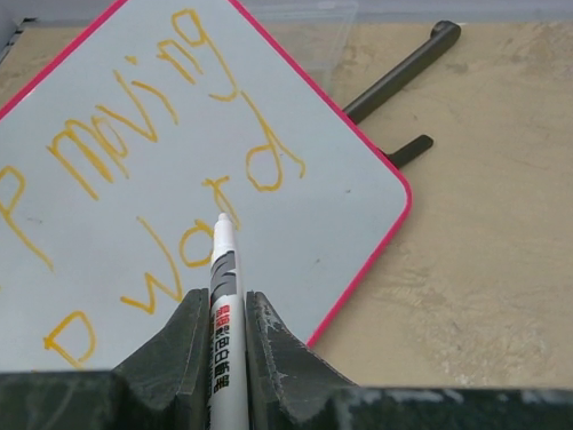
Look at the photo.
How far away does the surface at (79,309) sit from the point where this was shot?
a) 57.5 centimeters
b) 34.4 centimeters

b)

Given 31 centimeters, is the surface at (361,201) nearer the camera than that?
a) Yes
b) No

b)

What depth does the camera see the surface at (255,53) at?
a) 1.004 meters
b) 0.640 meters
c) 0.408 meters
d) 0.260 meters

c)

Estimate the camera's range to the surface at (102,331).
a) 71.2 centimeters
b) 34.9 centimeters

b)

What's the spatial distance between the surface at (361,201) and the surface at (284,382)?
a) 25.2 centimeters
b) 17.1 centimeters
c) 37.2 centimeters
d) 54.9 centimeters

c)

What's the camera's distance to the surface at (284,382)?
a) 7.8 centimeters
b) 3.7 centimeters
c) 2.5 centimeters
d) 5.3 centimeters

a)

